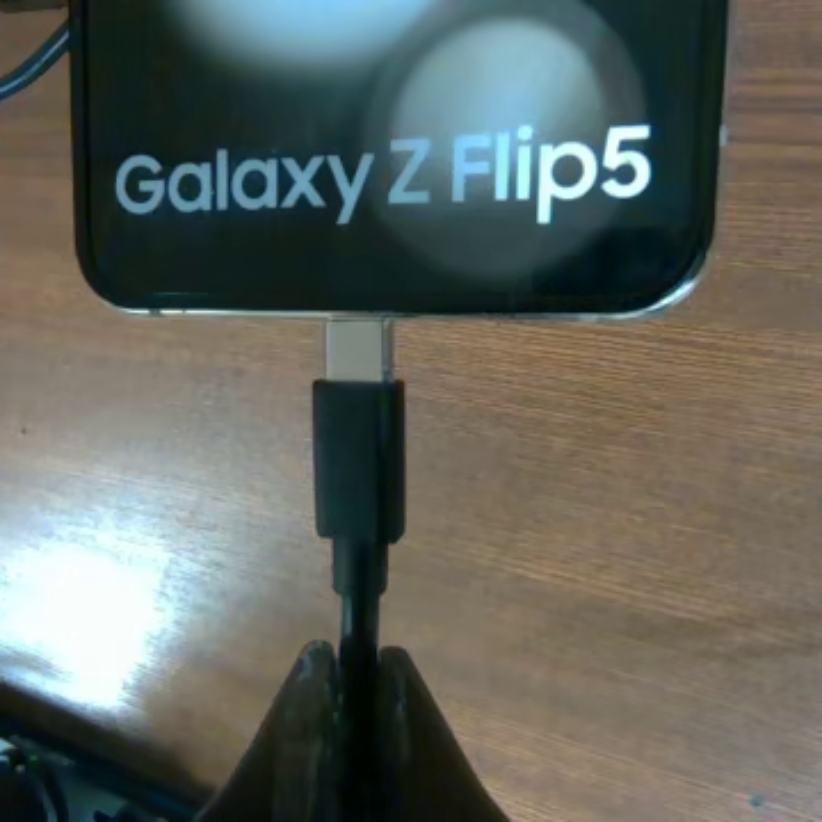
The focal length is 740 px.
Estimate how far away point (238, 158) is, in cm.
8.1
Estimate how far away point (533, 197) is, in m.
0.07
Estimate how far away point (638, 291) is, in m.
0.07
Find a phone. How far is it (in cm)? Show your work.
Position in the image: (355, 156)
Edges: (76, 158), (718, 158)
Size in pixels = 718 - 76 = 642 px
True size ≈ 7.0 cm
Distance = focal length * true size / size in pixels = 740 * 7.0 / 642 = 8.1 cm
